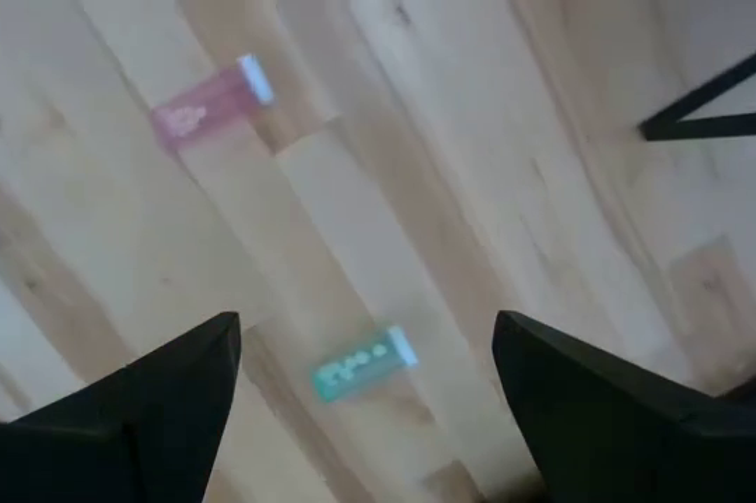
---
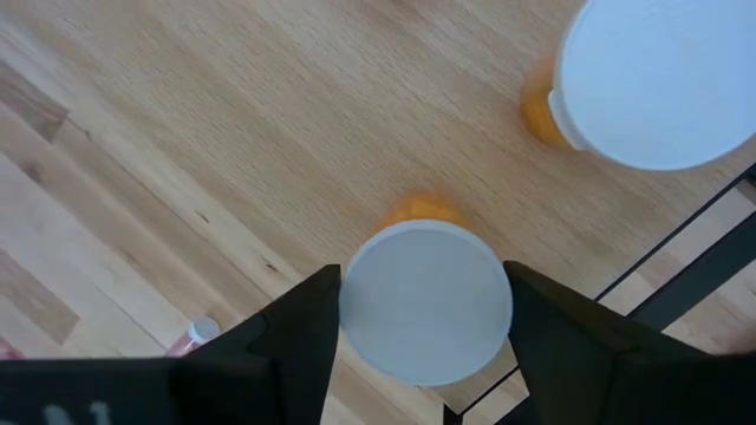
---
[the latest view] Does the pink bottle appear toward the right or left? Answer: left
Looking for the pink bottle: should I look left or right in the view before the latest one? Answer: left
